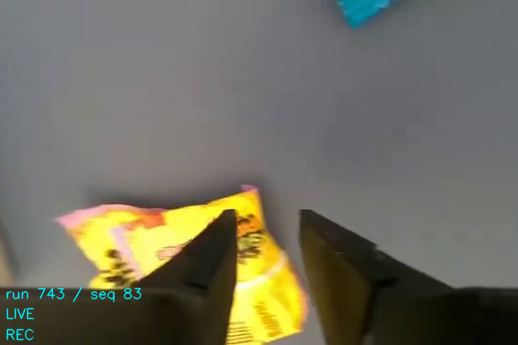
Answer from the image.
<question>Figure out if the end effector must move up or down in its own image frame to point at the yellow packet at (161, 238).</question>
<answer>down</answer>
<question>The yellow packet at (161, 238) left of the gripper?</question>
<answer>Yep.</answer>
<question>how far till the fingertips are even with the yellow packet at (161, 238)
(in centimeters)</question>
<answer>1.7</answer>
